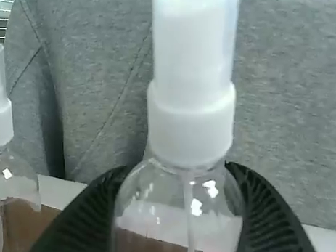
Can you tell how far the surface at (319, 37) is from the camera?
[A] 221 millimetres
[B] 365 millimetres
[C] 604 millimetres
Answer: [A]
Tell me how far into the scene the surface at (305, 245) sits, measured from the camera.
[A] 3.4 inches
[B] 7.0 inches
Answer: [A]
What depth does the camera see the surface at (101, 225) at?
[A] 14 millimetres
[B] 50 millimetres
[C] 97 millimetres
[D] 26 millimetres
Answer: [C]
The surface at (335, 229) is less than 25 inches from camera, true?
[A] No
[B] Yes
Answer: [B]
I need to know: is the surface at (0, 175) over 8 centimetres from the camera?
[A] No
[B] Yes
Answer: [B]
